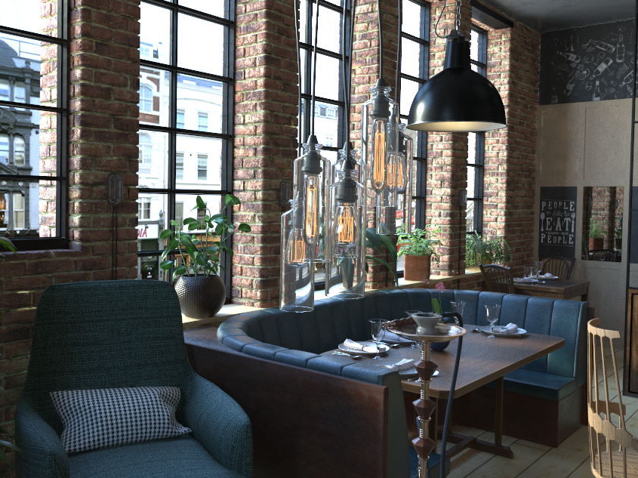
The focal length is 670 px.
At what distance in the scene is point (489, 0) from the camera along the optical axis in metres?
6.18

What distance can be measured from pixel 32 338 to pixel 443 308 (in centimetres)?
298

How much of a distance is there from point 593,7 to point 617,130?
1.26 metres

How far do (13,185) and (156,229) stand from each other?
94 centimetres

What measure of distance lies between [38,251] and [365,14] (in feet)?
10.0

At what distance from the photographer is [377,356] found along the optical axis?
3.41m

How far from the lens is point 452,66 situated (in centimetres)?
353

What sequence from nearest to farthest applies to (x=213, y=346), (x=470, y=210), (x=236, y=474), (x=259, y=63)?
(x=236, y=474) < (x=213, y=346) < (x=259, y=63) < (x=470, y=210)

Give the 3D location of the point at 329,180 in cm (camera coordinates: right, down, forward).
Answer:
(2, -12, 140)

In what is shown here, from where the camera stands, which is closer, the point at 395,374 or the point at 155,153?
the point at 395,374

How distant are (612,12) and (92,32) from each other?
548 cm

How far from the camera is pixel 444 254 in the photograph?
587 centimetres

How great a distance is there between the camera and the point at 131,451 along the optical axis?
2448mm

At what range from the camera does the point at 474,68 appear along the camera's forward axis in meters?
6.74

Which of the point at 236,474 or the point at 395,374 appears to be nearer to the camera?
the point at 236,474

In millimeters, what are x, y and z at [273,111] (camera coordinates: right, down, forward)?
(-271, -756, 3910)

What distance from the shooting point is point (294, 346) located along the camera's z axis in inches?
151

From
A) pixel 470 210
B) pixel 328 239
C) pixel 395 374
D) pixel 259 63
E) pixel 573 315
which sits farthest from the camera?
pixel 470 210

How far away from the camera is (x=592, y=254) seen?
709cm

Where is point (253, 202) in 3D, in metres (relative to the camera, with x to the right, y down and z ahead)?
(-0.39, -0.21, 3.92)

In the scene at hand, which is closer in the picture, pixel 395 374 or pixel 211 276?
pixel 395 374

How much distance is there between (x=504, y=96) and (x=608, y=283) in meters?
2.19

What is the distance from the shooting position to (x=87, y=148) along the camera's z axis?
291cm
